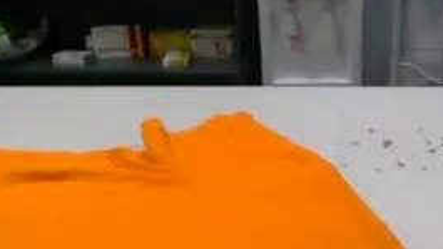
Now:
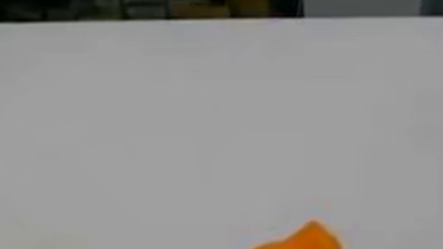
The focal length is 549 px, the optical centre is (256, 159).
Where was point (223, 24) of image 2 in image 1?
[190, 88]
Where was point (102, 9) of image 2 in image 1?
hidden
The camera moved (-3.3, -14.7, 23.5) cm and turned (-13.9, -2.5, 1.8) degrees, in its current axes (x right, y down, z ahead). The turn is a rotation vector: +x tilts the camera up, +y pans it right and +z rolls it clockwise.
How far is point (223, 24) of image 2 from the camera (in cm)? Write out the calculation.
Match in image 1: (190, 88)
Lens distortion: small
Corrected for the turn = (190, 88) rotated by (13.9, 2.5, -1.8) degrees = (206, -52)
Disparity in y = -52 - 24 = -76 px
Pixels from centre = -52 - 159 = -211 px
Depth = (focal length * move down - pixels from centre * move ahead) / disparity = (549 * (-14.7) - (-211) * 23.5) / (-76) = (-8070.3 - (-4958.5)) / (-76) = -3111.8 / (-76) = 40.9 cm
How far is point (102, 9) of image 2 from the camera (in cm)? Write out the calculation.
Match in image 1: hidden, so can't triangulate
Estimated depth ~ 182.9 cm
